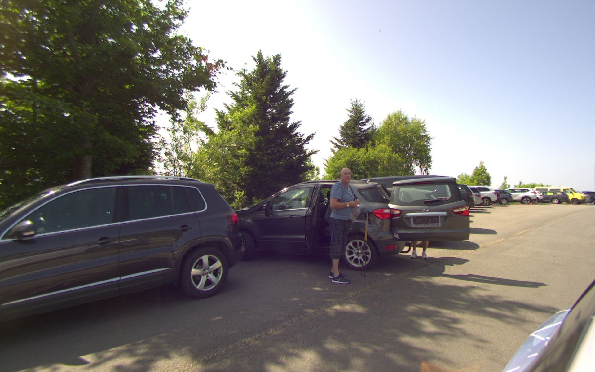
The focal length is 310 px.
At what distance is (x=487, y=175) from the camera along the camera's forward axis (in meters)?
39.3

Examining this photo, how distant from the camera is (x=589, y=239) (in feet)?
30.2

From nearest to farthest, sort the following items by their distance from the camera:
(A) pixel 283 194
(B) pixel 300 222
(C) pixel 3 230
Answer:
(C) pixel 3 230
(B) pixel 300 222
(A) pixel 283 194

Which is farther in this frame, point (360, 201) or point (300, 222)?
point (300, 222)

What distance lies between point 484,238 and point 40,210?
9.87 meters

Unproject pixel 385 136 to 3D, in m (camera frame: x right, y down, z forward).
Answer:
(8.20, -3.94, 27.48)

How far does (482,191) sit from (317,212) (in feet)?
84.4

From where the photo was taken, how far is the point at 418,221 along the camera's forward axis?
5.26 m

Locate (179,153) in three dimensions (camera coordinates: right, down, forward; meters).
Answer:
(-3.67, -0.90, 9.89)

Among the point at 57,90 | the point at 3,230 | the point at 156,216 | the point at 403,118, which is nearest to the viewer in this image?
the point at 3,230

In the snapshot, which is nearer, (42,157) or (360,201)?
(360,201)

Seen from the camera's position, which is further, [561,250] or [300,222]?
[561,250]

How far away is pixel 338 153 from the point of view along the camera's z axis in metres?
27.2

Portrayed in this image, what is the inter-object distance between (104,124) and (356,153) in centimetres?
2136

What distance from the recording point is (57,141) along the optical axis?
580cm

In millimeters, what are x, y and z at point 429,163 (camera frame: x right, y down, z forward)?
(13510, -1803, 30662)

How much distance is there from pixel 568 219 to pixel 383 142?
596 inches

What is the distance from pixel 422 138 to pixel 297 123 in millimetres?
19042

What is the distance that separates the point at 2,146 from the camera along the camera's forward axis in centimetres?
519

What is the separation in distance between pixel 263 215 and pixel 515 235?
26.5 feet

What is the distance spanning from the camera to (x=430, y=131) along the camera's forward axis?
30443 mm

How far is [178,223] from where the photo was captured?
4.05 metres

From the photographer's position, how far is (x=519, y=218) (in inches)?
576
